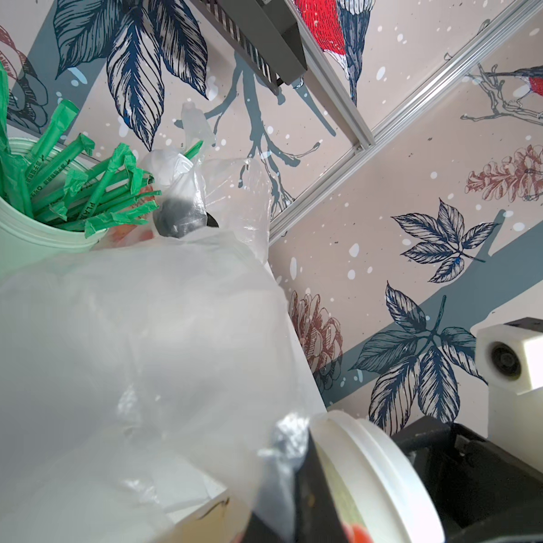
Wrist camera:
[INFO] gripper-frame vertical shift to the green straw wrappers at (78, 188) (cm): 3.0 up
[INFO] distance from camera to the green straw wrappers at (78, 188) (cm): 24.2
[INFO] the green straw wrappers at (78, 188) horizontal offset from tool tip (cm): 16.7 to the left
